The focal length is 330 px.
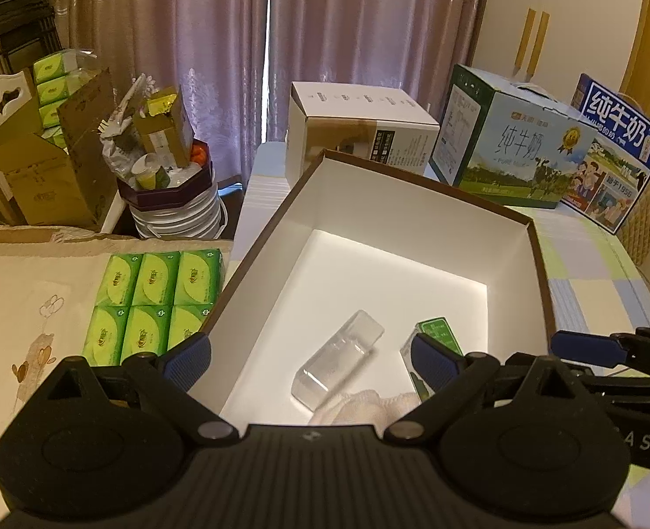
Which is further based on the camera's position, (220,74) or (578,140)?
(220,74)

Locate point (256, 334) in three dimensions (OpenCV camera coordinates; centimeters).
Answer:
(-6.2, 6.4, 29.1)

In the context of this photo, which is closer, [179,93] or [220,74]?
[179,93]

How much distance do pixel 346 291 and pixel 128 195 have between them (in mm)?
753

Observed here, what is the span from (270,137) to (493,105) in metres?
1.146

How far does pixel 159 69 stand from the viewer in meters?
1.060

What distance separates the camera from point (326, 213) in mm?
383

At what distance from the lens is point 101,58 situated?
0.950 metres

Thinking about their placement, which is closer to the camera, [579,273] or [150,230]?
[579,273]

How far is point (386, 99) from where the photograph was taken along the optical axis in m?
0.410

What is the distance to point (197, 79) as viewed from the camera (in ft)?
3.705

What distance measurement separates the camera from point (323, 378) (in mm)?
233

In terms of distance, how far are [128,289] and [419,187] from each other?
1.666ft

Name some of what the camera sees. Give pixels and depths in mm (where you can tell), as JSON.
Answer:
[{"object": "white cloth", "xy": [364, 409], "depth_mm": 216}, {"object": "slim green carton", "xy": [436, 332]}, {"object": "large open box", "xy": [408, 211], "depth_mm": 345}, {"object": "clear plastic case", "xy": [338, 356]}, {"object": "white carton", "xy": [355, 123], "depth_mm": 359}]

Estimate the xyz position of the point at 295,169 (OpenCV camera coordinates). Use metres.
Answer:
(-0.038, -0.125, 0.418)

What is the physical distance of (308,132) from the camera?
0.355 metres

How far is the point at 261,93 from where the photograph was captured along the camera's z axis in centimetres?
118.5

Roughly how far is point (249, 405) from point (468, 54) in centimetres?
141.2
